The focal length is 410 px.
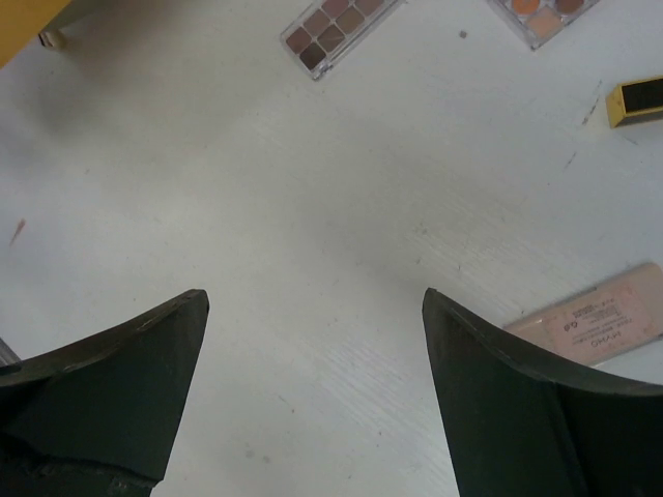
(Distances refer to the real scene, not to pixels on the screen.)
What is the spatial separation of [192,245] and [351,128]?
0.177 meters

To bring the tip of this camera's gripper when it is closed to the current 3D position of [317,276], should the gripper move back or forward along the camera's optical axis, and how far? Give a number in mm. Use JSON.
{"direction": "forward", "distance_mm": 185}

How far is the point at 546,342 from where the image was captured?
0.904 ft

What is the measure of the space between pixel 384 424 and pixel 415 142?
22.0cm

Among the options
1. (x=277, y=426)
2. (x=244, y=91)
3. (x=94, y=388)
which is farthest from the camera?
(x=244, y=91)

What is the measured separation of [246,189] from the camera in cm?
35.9

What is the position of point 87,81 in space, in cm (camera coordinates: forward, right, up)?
(42.0, -25.6, 18.2)

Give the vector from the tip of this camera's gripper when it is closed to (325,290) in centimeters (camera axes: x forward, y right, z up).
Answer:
(18.2, 0.1, -1.3)

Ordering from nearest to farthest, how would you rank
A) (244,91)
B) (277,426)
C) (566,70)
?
1. (566,70)
2. (277,426)
3. (244,91)

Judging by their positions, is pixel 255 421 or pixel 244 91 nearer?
pixel 255 421

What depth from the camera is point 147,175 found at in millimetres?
390

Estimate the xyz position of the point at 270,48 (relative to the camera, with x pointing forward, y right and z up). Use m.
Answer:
(0.361, -0.055, 0.185)

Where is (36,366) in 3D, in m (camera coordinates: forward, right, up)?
(0.078, -0.057, -0.022)

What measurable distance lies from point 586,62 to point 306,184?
226 mm

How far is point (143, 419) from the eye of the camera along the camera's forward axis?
0.330ft

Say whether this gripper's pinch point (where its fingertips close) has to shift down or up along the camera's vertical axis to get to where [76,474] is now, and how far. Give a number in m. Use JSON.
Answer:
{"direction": "down", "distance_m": 0.025}

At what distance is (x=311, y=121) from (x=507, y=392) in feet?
1.000

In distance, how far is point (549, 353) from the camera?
88 mm

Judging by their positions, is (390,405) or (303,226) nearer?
(390,405)

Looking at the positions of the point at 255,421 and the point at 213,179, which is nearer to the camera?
the point at 255,421

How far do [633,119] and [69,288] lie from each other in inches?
19.80

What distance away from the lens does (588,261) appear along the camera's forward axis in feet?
0.916

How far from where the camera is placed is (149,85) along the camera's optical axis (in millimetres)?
397

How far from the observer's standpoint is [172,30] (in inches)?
15.50

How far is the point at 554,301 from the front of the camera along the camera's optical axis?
28.3cm

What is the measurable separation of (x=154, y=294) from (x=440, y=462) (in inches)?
11.17

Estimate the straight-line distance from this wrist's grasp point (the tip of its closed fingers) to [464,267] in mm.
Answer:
186
